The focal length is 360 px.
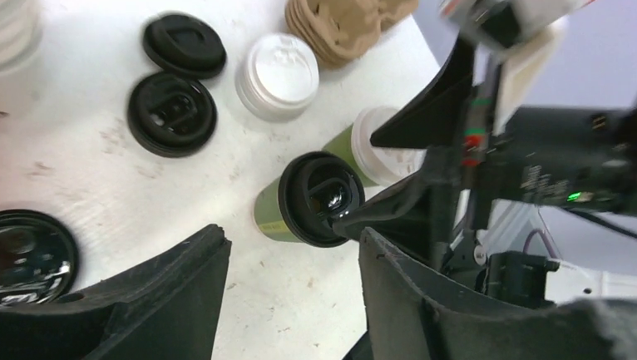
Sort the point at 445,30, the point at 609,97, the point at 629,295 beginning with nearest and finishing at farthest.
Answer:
the point at 629,295
the point at 609,97
the point at 445,30

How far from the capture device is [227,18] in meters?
0.441

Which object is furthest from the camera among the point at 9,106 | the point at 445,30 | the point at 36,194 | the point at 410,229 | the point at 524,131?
the point at 445,30

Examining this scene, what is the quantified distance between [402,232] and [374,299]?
0.369ft

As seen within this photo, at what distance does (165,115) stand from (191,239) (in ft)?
0.878

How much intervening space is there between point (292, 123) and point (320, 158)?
5.83 inches

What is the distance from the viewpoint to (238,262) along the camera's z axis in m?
0.386

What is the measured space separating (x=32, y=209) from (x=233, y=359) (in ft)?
0.774

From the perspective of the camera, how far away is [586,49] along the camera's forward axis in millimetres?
541

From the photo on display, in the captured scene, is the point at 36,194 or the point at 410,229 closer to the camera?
the point at 410,229

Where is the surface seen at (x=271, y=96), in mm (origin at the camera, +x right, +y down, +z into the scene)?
(-52, -91, 396)

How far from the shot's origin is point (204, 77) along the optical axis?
0.374 m

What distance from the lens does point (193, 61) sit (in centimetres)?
35.9

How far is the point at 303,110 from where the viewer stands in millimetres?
432

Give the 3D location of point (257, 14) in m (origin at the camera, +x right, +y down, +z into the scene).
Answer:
(-0.079, -0.212, 0.464)

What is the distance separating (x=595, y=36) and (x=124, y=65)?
62.0 centimetres

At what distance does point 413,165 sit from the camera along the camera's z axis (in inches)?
14.89

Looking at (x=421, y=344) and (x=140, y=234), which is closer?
(x=421, y=344)

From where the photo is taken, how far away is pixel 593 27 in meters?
0.524

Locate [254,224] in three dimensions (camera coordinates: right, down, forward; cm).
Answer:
(-7.3, 5.1, 40.5)

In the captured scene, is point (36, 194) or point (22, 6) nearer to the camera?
point (22, 6)

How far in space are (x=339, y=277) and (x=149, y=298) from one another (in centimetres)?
39.2

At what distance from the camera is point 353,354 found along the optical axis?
1.431 ft
